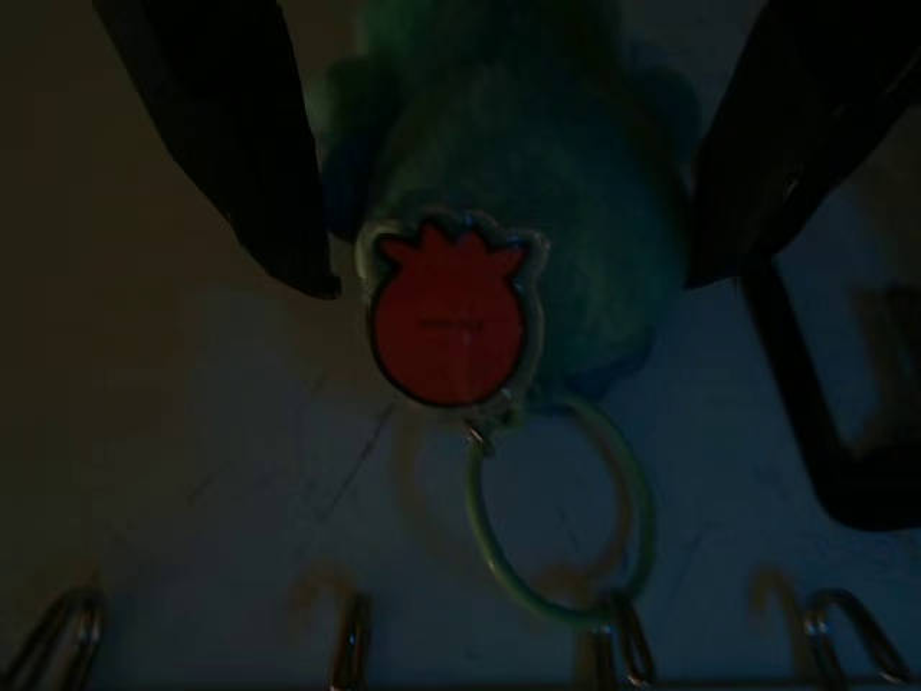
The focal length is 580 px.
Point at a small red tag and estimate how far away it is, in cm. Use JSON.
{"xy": [446, 310], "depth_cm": 7.7}
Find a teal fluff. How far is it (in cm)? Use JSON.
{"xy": [504, 108], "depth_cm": 9.0}
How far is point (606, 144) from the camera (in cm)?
8.8
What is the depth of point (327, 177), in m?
0.088
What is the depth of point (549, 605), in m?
0.092
